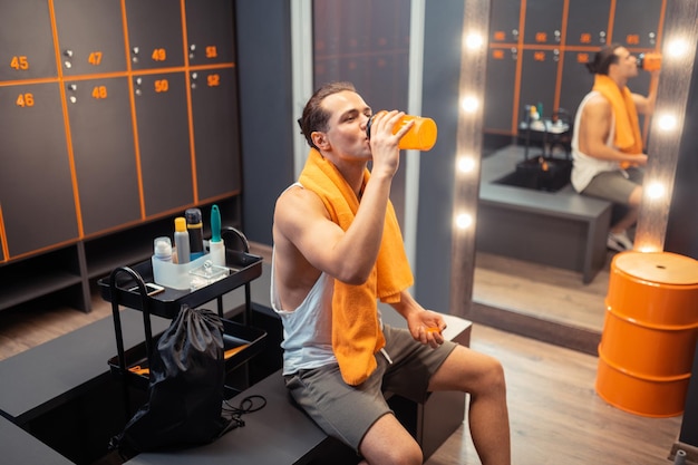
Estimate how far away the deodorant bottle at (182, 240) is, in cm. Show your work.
Endpoints: (180, 216), (182, 264)
Real size: about 13.2 cm
Size in pixels = sqrt((182 - 180)^2 + (264 - 216)^2) = 48 px
Focal length: about 680 px
Distance from the camera = focal length * real size / size in pixels = 680 * 13.2 / 48 = 187.0 cm
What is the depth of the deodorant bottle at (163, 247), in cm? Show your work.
Endpoints: (163, 236), (163, 261)
Real size: about 6.8 cm
Size in pixels = 261 - 236 = 25 px
Distance from the camera = focal length * real size / size in pixels = 680 * 6.8 / 25 = 185.0 cm
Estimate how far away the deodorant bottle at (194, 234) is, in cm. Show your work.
Endpoints: (192, 208), (198, 257)
Real size: about 14.2 cm
Size in pixels = sqrt((198 - 192)^2 + (257 - 208)^2) = 49 px
Distance from the camera = focal length * real size / size in pixels = 680 * 14.2 / 49 = 197.1 cm
